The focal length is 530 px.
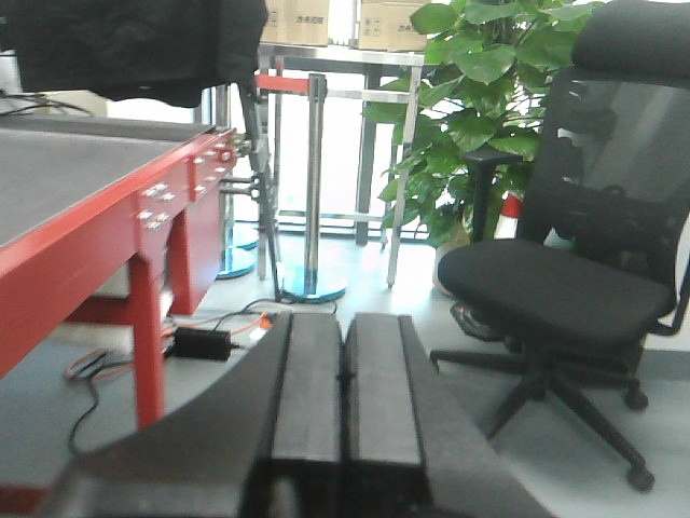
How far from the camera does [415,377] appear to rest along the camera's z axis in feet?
0.295

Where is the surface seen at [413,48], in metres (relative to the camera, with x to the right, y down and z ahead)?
(0.287, -0.668, 1.933)

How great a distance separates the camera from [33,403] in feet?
4.635

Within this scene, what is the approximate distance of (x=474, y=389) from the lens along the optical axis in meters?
1.574

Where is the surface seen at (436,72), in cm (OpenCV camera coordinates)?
(38.3, -59.8, 200.1)

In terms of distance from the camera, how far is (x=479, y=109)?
1.717 m

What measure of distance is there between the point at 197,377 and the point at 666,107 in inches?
58.23

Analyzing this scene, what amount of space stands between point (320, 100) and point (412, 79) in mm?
338

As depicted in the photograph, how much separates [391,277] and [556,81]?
3.228 feet

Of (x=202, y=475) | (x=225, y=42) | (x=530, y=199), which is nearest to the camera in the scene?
(x=202, y=475)

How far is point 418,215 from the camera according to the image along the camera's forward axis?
2.119 metres

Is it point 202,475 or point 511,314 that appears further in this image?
point 511,314

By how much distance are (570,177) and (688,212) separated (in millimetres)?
299

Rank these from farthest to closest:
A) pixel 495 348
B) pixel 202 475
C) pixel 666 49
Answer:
pixel 495 348
pixel 666 49
pixel 202 475

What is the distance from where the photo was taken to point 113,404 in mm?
1423

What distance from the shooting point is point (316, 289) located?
2083 mm

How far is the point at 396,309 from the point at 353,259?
0.514m

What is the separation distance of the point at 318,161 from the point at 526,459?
1172 millimetres

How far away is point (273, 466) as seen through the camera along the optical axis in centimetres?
7.0

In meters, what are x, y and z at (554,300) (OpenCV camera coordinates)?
(0.487, 0.151, 1.178)

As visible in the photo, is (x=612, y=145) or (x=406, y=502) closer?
(x=406, y=502)

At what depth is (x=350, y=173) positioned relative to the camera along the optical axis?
2.646 meters

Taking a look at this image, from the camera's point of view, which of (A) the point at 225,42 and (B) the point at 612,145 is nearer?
(A) the point at 225,42
